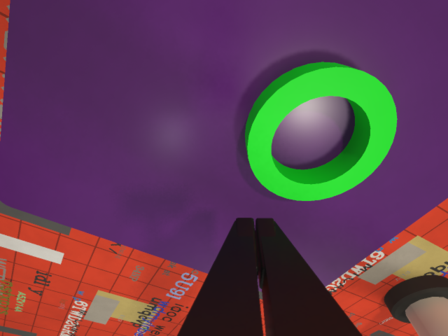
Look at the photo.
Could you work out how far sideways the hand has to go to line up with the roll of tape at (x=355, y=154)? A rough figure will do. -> 9 cm right
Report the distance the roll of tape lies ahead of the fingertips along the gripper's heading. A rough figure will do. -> 9 cm
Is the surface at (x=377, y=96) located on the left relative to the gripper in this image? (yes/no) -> no
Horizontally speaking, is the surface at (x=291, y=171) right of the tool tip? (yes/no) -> yes
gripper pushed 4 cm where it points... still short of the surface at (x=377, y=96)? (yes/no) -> yes
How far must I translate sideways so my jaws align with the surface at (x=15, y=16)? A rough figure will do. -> 16 cm left
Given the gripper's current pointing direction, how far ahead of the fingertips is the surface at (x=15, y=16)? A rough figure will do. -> 10 cm
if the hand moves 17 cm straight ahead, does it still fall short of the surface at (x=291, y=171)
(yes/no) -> no
